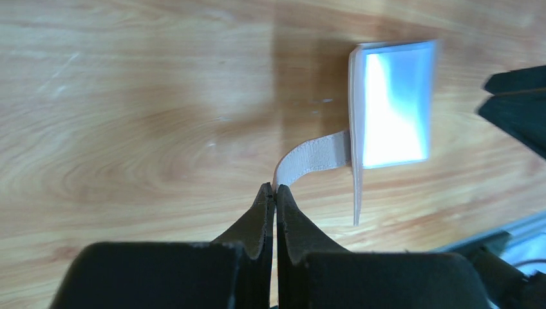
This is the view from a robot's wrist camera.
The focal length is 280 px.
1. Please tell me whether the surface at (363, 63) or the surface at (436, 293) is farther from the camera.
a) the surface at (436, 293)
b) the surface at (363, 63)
b) the surface at (363, 63)
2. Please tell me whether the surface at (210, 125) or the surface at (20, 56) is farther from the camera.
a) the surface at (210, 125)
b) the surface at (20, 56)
a) the surface at (210, 125)
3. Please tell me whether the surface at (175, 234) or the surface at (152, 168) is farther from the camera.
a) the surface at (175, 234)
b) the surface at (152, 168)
a) the surface at (175, 234)
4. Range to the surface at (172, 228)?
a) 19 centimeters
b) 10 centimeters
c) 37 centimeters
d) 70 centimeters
a) 19 centimeters
